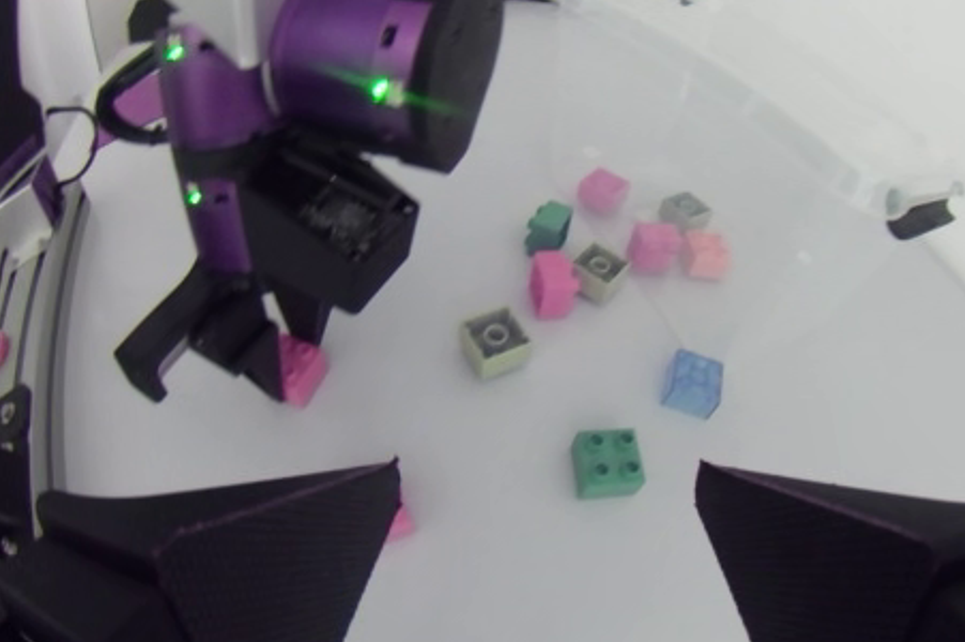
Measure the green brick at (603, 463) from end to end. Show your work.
True span: about 3.3 cm
Opposite edges: (575, 466), (641, 460)
Span in pixels = sqrt((641 - 575)^2 + (466 - 460)^2) = 66 px
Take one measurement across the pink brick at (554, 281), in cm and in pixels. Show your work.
True span: about 4.2 cm
Opposite edges: (554, 251), (554, 317)
Span in pixels = 317 - 251 = 66 px
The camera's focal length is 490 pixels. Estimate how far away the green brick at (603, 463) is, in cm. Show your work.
Depth = focal length * true span / span in pixels = 490 * 3.3 / 66 = 24.5 cm
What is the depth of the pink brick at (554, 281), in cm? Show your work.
Depth = focal length * true span / span in pixels = 490 * 4.2 / 66 = 31.2 cm
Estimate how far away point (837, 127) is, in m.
0.297
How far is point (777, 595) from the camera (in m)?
0.067
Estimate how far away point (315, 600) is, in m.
0.065
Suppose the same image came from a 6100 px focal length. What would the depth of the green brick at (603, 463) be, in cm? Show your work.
Depth = focal length * true span / span in pixels = 6100 * 3.3 / 66 = 305.0 cm
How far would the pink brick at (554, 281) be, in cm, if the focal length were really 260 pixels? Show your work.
Depth = focal length * true span / span in pixels = 260 * 4.2 / 66 = 16.5 cm
